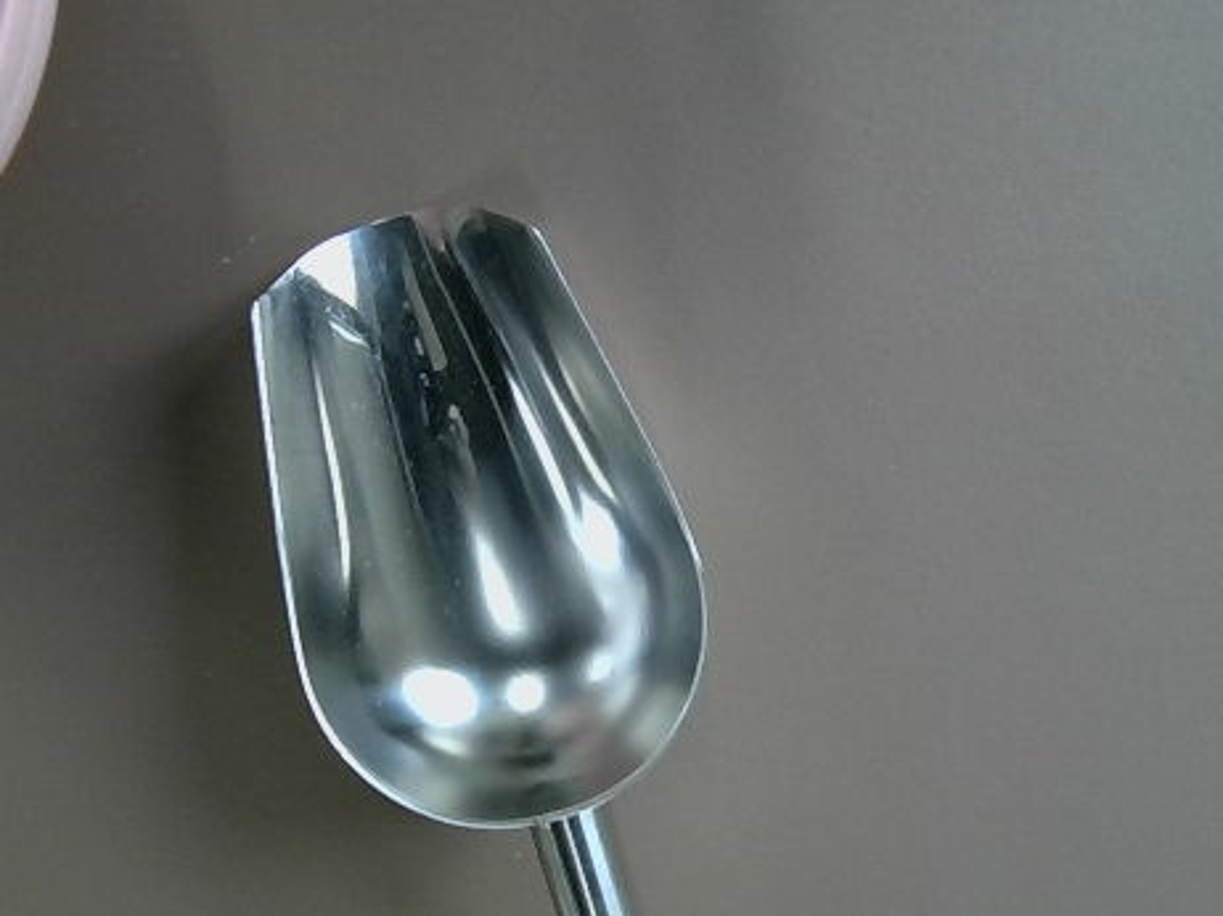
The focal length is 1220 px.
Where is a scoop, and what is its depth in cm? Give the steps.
Position in the image: (491, 559)
Endpoints: (319, 719), (704, 659)
Size in pixels = sqrt((704 - 319)^2 + (719 - 659)^2) = 390 px
Physical size ≈ 9.2 cm
Depth = focal length * physical size / size in pixels = 1220 * 9.2 / 390 = 28.8 cm
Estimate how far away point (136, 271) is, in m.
0.298
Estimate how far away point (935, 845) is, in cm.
35.6
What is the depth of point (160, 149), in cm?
29.1
